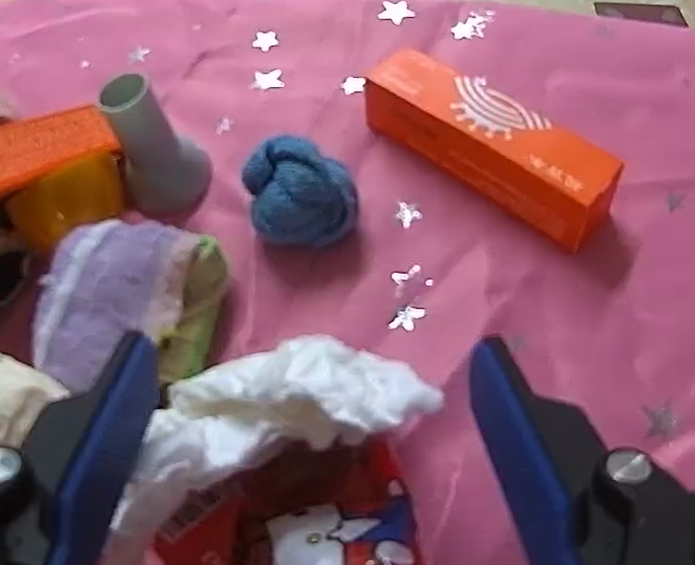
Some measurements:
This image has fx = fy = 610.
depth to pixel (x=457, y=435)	15.7 centimeters
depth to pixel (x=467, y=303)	17.7 centimeters
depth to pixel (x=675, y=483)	7.3 centimeters
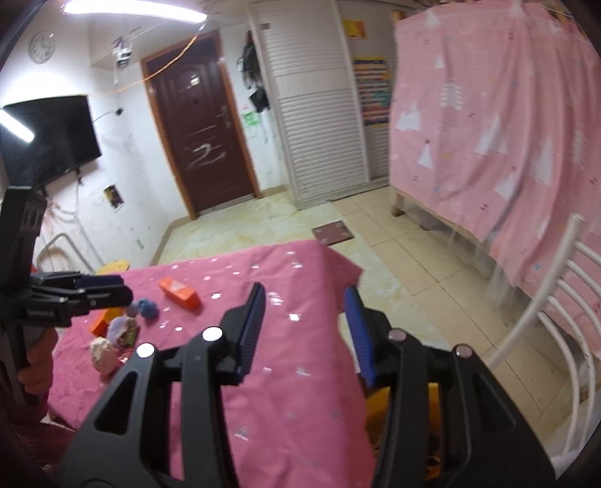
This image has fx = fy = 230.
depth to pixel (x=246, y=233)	202.7 centimeters
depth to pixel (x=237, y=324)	8.6 centimeters
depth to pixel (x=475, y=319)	87.1 centimeters
